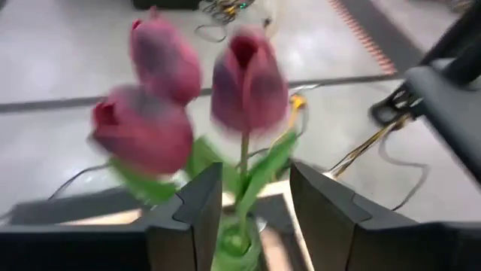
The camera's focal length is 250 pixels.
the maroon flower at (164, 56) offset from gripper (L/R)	left by 4.5 cm
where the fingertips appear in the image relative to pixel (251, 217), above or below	above
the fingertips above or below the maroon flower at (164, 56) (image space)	below
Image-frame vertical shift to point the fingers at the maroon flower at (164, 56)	up
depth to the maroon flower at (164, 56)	11.1 cm
